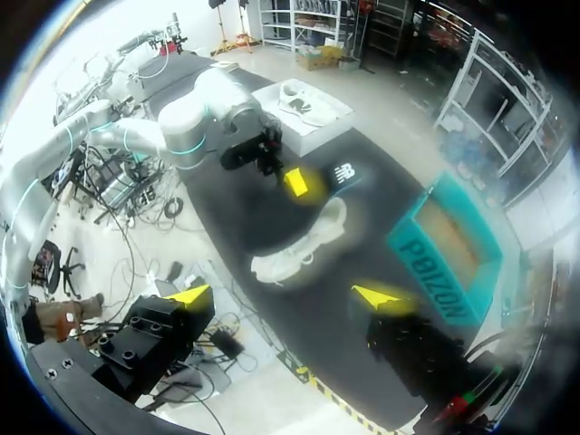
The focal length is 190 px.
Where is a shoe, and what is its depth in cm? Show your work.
Position in the image: (299, 245)
Edge pixels: (257, 279), (346, 211)
Size in the image = √((346 - 257)² + (279 - 211)²) = 112 px
Physical size ≈ 27.6 cm
Distance from the camera = focal length × physical size / size in the image = 190 × 27.6 / 112 = 46.8 cm
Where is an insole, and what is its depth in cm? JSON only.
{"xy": [340, 174], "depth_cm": 31.3}
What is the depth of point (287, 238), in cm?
53.3
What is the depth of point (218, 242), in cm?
53.7
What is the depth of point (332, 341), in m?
0.416
